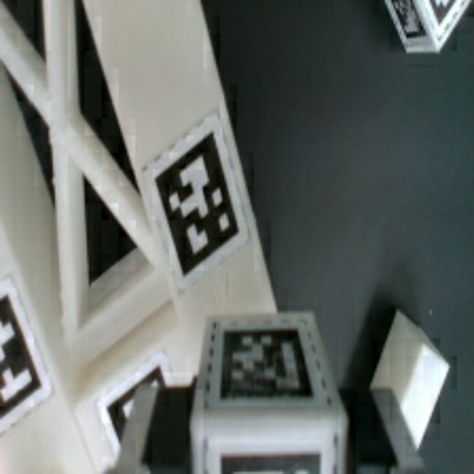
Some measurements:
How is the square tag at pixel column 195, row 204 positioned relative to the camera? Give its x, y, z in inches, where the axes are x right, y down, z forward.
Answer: [-0.5, -0.2, 4.0]
